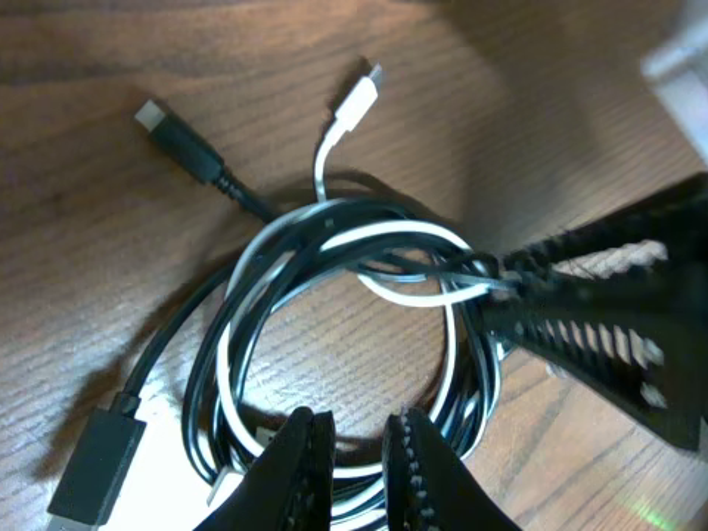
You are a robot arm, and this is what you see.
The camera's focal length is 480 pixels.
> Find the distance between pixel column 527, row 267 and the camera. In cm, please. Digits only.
19.0
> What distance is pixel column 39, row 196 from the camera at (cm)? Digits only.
13.3
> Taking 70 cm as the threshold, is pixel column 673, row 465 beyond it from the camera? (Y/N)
N.
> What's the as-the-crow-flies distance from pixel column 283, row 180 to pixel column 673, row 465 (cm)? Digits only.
30.9
